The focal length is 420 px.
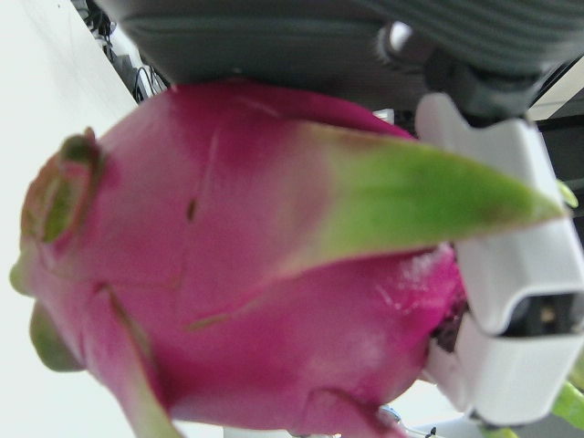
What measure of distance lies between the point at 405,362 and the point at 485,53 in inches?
2.50

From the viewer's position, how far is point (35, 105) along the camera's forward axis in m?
0.520

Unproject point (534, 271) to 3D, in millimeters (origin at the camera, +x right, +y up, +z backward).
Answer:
(40, -9, -70)

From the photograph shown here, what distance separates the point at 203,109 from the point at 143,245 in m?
0.029

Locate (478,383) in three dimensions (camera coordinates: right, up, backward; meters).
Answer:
(0.036, -0.032, -0.082)

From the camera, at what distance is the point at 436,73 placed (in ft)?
0.261

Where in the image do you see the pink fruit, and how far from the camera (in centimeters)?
[238,265], 7.9 centimeters

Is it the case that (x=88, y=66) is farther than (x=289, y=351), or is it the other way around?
(x=88, y=66)

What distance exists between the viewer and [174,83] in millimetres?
96

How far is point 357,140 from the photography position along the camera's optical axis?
0.075 m

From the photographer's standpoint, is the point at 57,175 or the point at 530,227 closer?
the point at 530,227

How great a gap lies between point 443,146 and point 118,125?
0.226 ft

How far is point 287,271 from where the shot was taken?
7.9cm

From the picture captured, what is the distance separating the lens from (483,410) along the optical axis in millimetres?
84

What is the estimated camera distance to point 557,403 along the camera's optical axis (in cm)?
20.7

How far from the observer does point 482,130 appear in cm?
7.7

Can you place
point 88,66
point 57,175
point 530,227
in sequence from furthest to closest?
point 88,66
point 57,175
point 530,227

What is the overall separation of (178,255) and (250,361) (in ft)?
0.087
